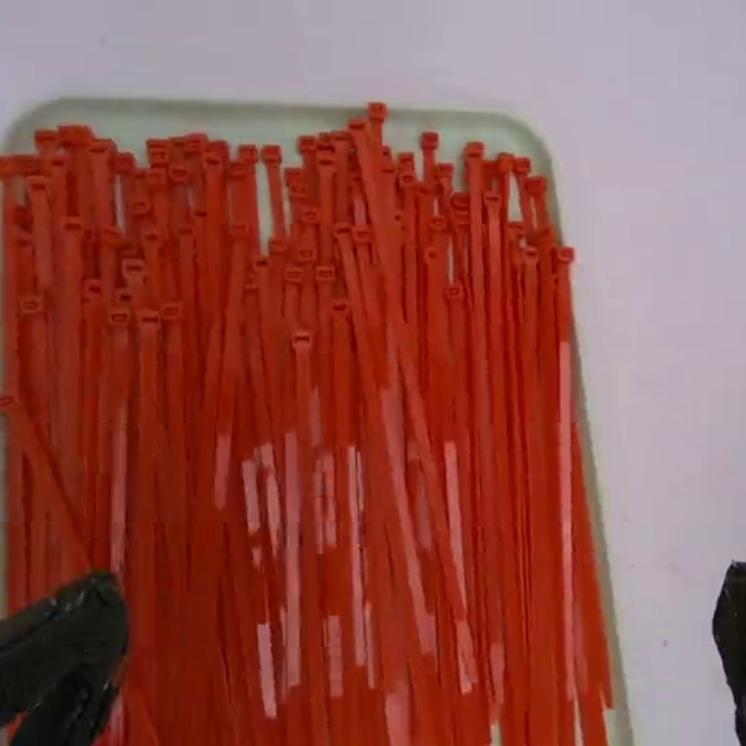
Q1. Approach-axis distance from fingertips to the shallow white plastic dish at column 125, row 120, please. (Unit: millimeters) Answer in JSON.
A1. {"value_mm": 241}

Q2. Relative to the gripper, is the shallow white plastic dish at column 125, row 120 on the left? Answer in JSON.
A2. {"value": true}

